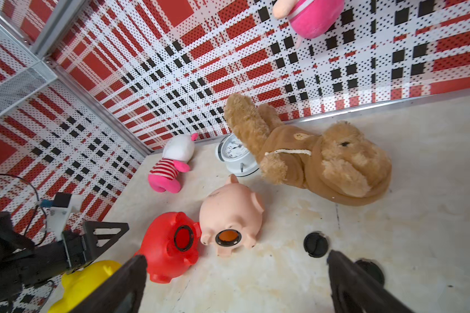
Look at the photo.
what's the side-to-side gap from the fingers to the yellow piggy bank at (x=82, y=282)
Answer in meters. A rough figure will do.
0.29 m to the left
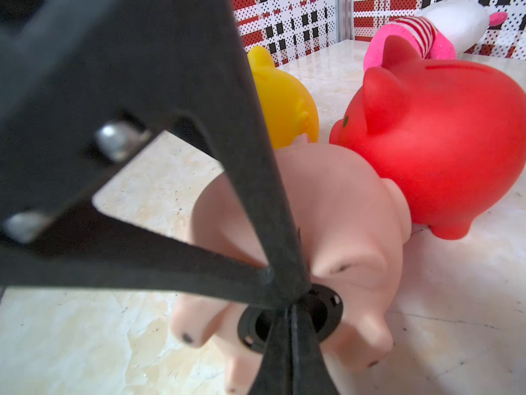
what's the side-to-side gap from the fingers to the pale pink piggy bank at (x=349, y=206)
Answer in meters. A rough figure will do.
0.02 m to the right
